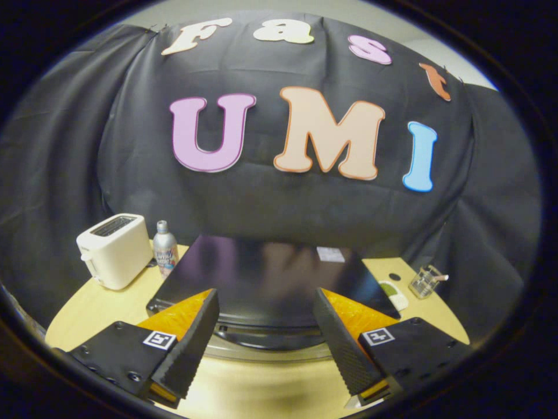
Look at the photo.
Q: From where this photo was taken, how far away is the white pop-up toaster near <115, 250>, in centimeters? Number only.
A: 31.3
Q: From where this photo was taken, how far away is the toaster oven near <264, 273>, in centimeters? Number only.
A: 25.9
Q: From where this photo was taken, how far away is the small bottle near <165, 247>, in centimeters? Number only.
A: 37.8
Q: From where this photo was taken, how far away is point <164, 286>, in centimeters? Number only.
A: 18.8
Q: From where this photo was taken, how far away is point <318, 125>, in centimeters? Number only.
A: 52.7
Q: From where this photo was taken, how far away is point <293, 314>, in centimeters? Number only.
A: 18.5
